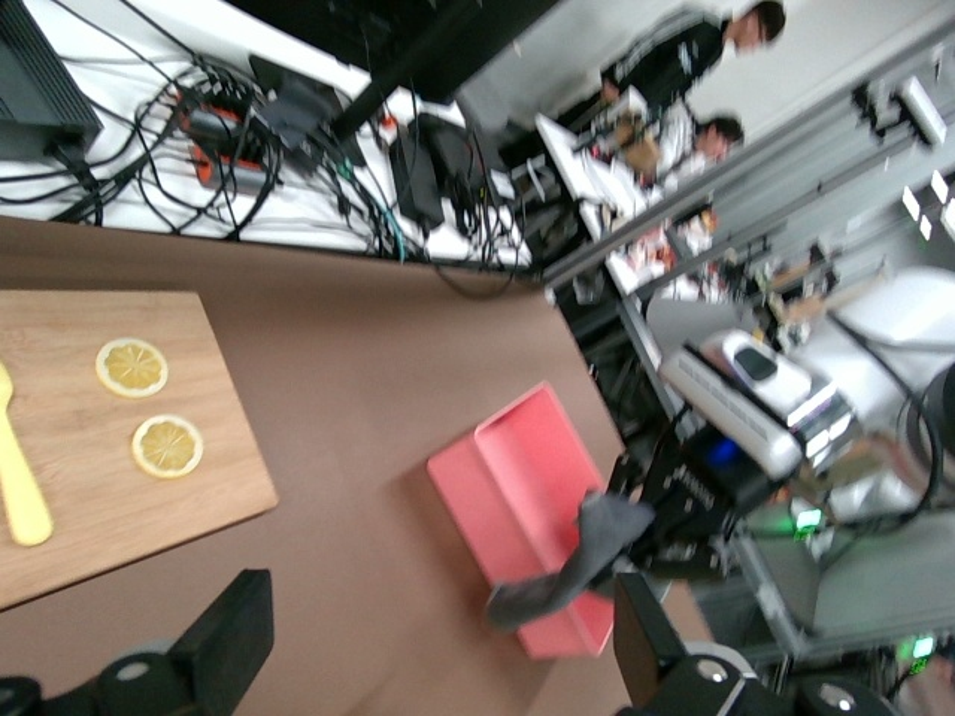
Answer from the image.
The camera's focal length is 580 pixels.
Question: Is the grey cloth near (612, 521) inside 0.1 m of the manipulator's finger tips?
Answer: nope

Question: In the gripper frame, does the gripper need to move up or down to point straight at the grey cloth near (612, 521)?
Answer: down

